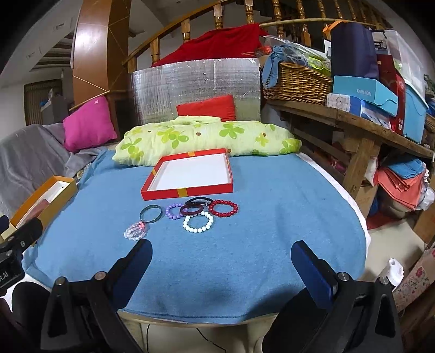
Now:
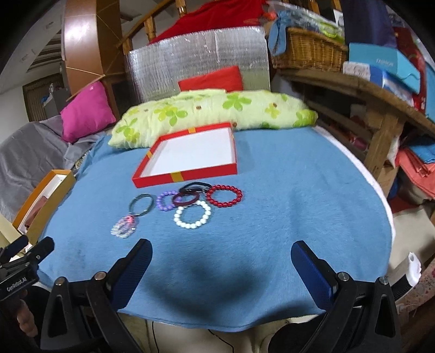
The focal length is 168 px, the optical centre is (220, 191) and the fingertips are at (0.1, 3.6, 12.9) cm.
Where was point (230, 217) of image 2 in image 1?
[229, 224]
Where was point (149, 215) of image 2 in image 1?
[159, 222]
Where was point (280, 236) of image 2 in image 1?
[269, 237]
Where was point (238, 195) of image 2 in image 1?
[235, 208]
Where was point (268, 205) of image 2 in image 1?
[258, 215]
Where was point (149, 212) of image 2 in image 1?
[159, 219]
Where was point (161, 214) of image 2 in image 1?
[170, 221]
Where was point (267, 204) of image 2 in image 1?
[257, 214]
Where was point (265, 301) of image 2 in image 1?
[259, 290]
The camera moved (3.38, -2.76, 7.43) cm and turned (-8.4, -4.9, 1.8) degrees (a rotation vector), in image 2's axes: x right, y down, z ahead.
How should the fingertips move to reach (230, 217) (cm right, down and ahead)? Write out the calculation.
Match in image 1: (229, 224)
Lens distortion: small
Without the rotation = (229, 224) rotated by (8.4, 4.9, -1.8) degrees = (244, 199)
Parallax in y = 199 - 217 = -18 px
Pixels from centre = 199 - 191 = 8 px
Depth = (focal length * move down - pixels from centre * move ahead) / parallax = (168 * (-2.76) - 8 * 7.43) / (-18) = (-463.68 - 59.44) / (-18) = -523.12 / (-18) = 29.1 cm
Right of the camera = (x - centre x) * depth / focal length = (230 - 220) * 29.1 / 168 = 1.7 cm
Down from the camera = (y - centre y) * depth / focal length = (217 - 191) * 29.1 / 168 = 4.5 cm
Offset = (right, down, depth) - fingertips = (1.7, 4.5, 29.1) - (0.1, 3.6, 12.9) = (1.6, 0.9, 16.2) cm
Would the fingertips close on that exact spot? no
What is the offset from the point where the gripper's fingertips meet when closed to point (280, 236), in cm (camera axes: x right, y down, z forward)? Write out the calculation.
Match in image 1: (269, 237)
Lens distortion: small
Without the rotation = (269, 237) rotated by (8.4, 4.9, -1.8) degrees = (284, 211)
Parallax in y = 211 - 236 = -25 px
Pixels from centre = 211 - 191 = 20 px
Depth = (focal length * move down - pixels from centre * move ahead) / parallax = (168 * (-2.76) - 20 * 7.43) / (-25) = (-463.68 - 148.6) / (-25) = -612.28 / (-25) = 24.5 cm
Right of the camera ~ 9.5 cm
Down from the camera ~ 7.0 cm
Offset = (right, down, depth) - fingertips = (9.5, 7.0, 24.5) - (0.1, 3.6, 12.9) = (9.4, 3.4, 11.6) cm
Would the fingertips close on that exact spot? no
